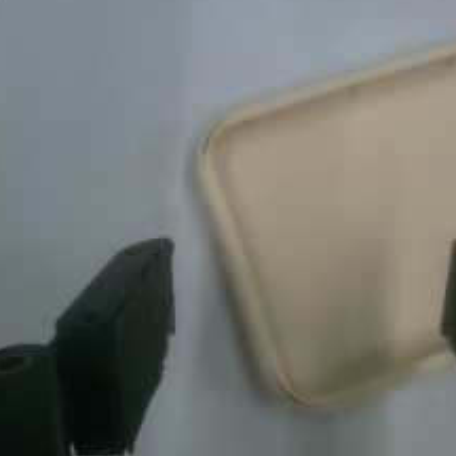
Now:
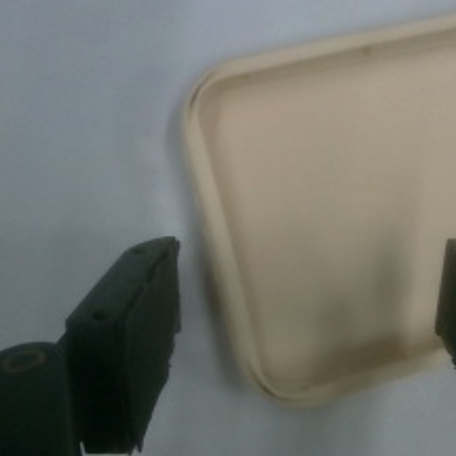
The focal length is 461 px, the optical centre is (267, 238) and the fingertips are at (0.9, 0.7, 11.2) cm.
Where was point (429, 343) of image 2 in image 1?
[438, 345]
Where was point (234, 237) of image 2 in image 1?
[251, 261]
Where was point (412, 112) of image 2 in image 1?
[398, 138]
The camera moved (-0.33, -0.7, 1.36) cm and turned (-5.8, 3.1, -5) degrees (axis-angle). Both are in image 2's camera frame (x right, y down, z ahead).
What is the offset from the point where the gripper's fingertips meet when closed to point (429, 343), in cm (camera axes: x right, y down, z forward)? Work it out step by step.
In image 1: (438, 345)
Lens distortion: small
Without the rotation = (438, 345) rotated by (5.8, -3.1, 5) degrees = (400, 308)
Shift in y = 308 - 343 = -35 px
Pixels from centre = 308 - 238 = 70 px
Depth = (focal length * move down - pixels from centre * move ahead) / shift = (461 * (-0.7) - 70 * 1.36) / (-35) = (-322.7 - 95.2) / (-35) = -417.9 / (-35) = 11.9 cm
Right of the camera = (x - centre x) * depth / focal length = (429 - 267) * 11.9 / 461 = 4.2 cm
Down from the camera = (y - centre y) * depth / focal length = (343 - 238) * 11.9 / 461 = 2.7 cm
Offset = (right, down, depth) - fingertips = (4.2, 2.7, 11.9) - (0.9, 0.7, 11.2) = (3.3, 2.0, 0.7) cm
Between the fingers? no
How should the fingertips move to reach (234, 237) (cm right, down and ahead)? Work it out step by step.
In image 1: (251, 261)
Lens distortion: small
Without the rotation = (251, 261) rotated by (5.8, -3.1, 5) degrees = (226, 212)
Shift in y = 212 - 237 = -25 px
Pixels from centre = 212 - 238 = -26 px
Depth = (focal length * move down - pixels from centre * move ahead) / shift = (461 * (-0.7) - (-26) * 1.36) / (-25) = (-322.7 - (-35.36)) / (-25) = -287.34 / (-25) = 11.5 cm
Right of the camera = (x - centre x) * depth / focal length = (234 - 267) * 11.5 / 461 = -0.8 cm
Down from the camera = (y - centre y) * depth / focal length = (237 - 238) * 11.5 / 461 = 0.0 cm
Offset = (right, down, depth) - fingertips = (-0.8, 0.0, 11.5) - (0.9, 0.7, 11.2) = (-1.7, -0.7, 0.3) cm
Between the fingers? yes
